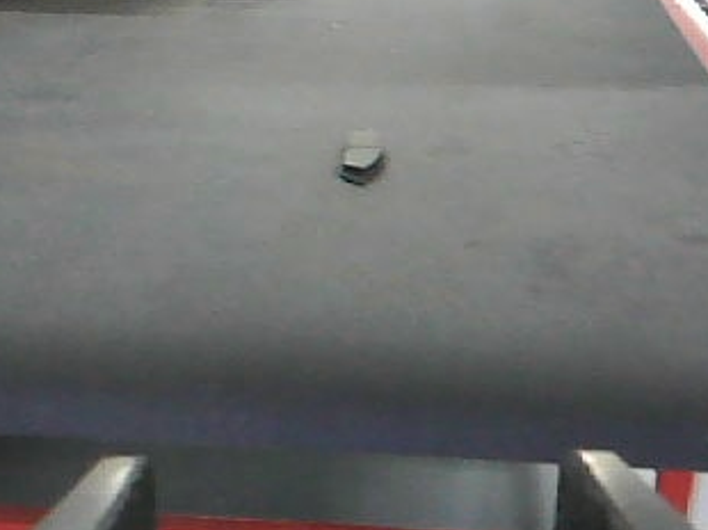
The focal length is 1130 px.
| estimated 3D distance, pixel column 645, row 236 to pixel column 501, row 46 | 57.2 cm |
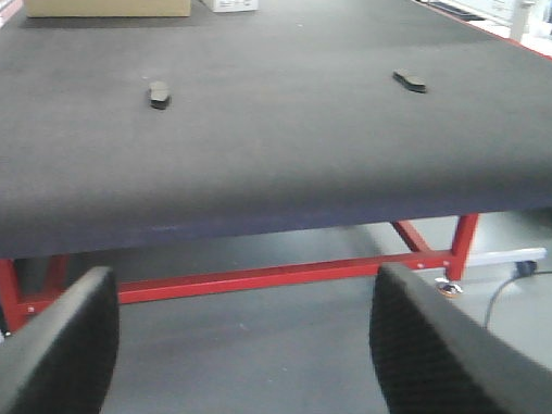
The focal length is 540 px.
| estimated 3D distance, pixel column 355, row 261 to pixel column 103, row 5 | 102.3 cm |
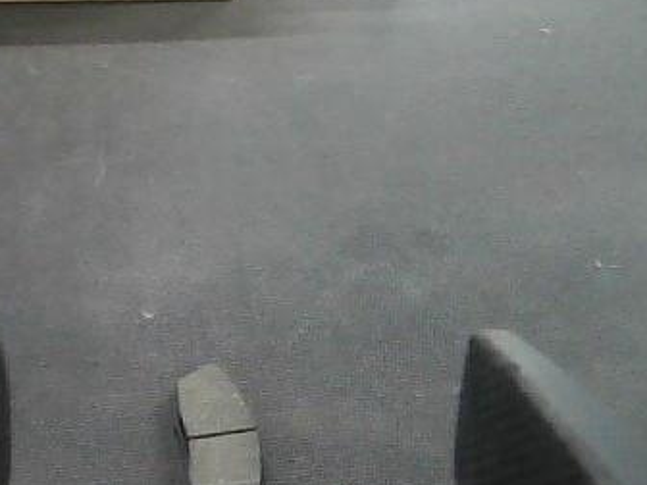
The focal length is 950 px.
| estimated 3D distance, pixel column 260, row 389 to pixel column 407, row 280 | 13.1 cm |
